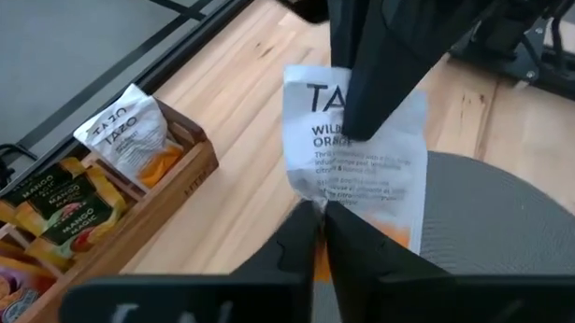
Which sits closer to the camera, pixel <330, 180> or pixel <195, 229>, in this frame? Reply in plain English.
Checking pixel <330, 180> against pixel <195, 229>, the one with less depth is pixel <330, 180>.
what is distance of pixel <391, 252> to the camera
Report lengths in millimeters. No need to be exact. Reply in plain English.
Seen from the camera, pixel <391, 252> lies at a depth of 66 millimetres.
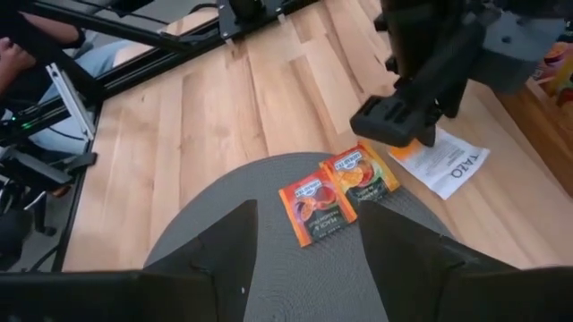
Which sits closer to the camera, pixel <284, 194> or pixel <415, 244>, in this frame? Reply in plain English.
Checking pixel <284, 194> against pixel <415, 244>, the one with less depth is pixel <415, 244>.
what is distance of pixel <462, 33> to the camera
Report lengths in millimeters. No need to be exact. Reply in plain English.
Seen from the camera, pixel <462, 33> lies at a depth of 207 millimetres.
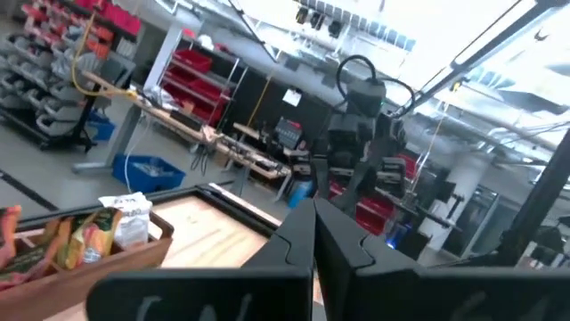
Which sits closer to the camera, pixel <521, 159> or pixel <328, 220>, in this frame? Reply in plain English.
Checking pixel <521, 159> against pixel <328, 220>, the one with less depth is pixel <328, 220>.
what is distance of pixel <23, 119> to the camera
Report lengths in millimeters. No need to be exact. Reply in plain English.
Seen from the camera, pixel <23, 119> lies at a depth of 2528 millimetres.
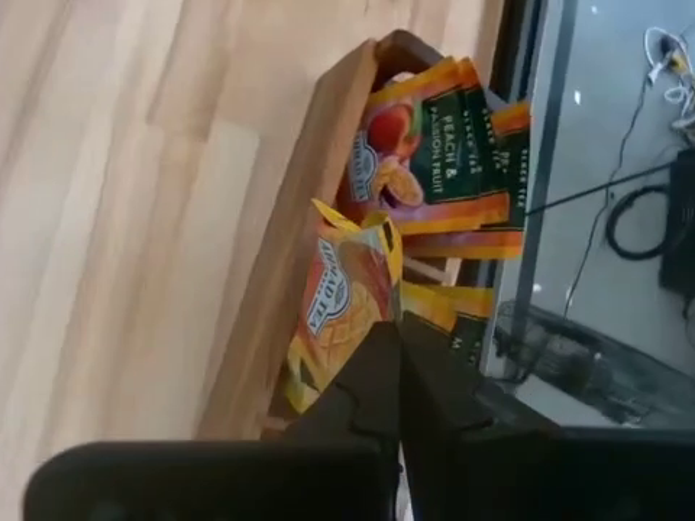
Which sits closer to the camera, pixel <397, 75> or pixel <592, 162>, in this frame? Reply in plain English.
Checking pixel <397, 75> against pixel <592, 162>, the one with less depth is pixel <397, 75>.
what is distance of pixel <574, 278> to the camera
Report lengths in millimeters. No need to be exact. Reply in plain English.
Seen from the camera, pixel <574, 278> lies at a depth of 1617 millimetres.
